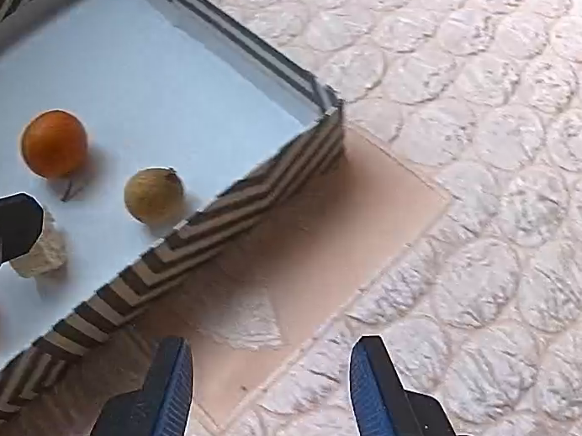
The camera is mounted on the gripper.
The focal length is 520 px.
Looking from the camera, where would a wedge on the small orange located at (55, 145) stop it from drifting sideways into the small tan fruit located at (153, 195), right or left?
Right
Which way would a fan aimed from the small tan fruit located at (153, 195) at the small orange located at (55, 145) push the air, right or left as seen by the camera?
Left
